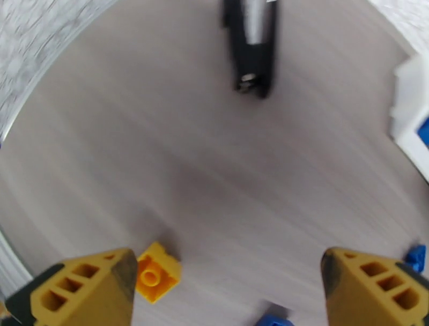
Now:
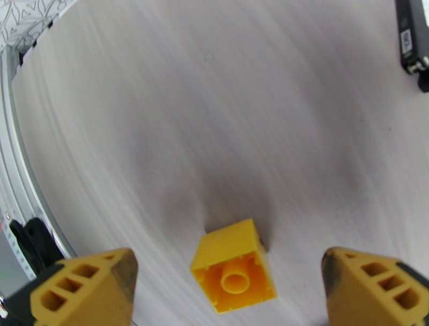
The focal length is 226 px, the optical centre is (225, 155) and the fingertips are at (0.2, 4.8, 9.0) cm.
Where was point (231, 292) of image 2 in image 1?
[151, 285]
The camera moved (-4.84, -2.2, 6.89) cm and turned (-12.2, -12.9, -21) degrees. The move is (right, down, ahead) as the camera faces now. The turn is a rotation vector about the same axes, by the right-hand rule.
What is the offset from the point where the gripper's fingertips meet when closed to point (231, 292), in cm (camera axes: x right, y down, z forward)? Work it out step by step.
In image 1: (151, 285)
Lens distortion: small
With the camera's turn undone = (151, 285) rotated by (12.2, 12.9, 21) degrees = (179, 201)
Parallax in y = 201 - 292 = -91 px
Pixels from centre = 201 - 155 = 46 px
Depth = (focal length × move down - pixels from centre × move ahead) / parallax = (226 × (-2.2) - 46 × 6.89) / (-91) = (-497.2 - 316.94) / (-91) = -814.14 / (-91) = 8.9 cm
Right of the camera ≈ 0.3 cm
Down from the camera ≈ 6.3 cm
From the fingertips = (right, down, depth) - fingertips = (0.3, 6.3, 8.9) - (0.2, 4.8, 9.0) = (0.1, 1.5, -0.1) cm
Between the fingers? maybe
